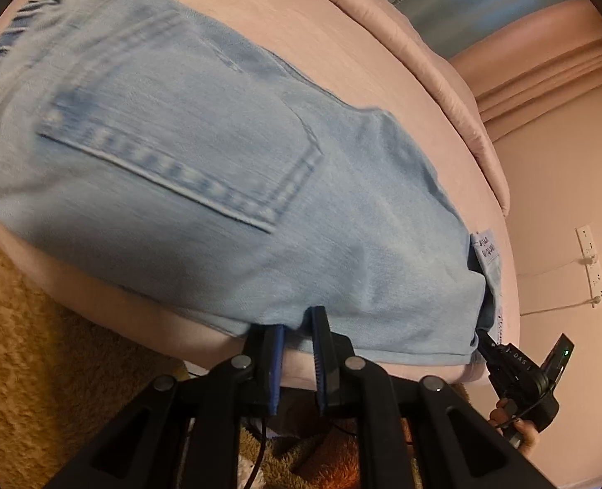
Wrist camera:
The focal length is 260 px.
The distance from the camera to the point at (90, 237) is 0.06 m.
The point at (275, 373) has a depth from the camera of 0.08 m.
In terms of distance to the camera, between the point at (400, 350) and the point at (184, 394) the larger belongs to the point at (400, 350).
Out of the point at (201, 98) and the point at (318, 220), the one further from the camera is the point at (318, 220).
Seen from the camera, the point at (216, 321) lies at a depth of 0.09 m.
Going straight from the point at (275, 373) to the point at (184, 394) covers 0.03 m.
